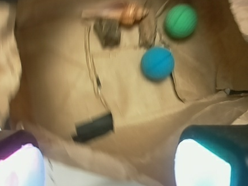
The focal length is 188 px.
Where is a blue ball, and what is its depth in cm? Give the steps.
Pixel: (157, 63)
Endpoints: (140, 64), (173, 64)
Apparent size = 173 - 140 = 33 px
True size ≈ 3.8 cm
Depth = focal length × true size / apparent size = 188 × 3.8 / 33 = 21.6 cm
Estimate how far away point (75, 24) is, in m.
0.248
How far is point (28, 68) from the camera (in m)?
0.240
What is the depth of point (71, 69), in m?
0.241
